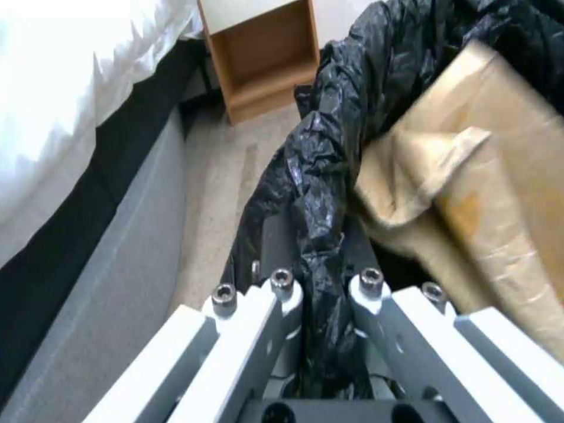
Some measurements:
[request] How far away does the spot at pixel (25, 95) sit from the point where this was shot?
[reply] 30 cm
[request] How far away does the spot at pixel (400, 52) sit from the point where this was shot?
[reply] 15 cm
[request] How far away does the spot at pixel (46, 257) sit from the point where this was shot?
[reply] 37 cm
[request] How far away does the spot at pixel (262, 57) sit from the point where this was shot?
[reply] 138 cm
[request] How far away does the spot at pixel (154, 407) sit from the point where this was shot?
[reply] 6 cm
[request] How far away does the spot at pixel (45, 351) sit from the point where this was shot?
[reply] 35 cm
